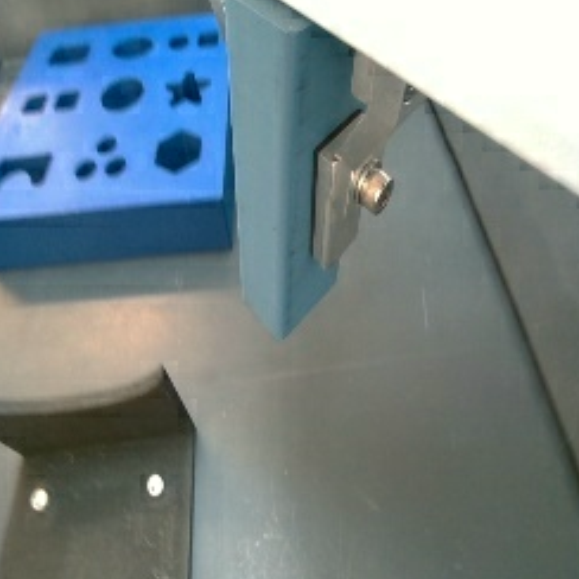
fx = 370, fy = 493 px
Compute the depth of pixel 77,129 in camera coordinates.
0.340 m

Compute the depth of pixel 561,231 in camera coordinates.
0.273 m

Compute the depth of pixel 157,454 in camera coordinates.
0.251 m

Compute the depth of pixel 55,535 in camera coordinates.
0.231 m

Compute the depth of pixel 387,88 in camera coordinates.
0.092 m

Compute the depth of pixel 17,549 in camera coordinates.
0.228 m

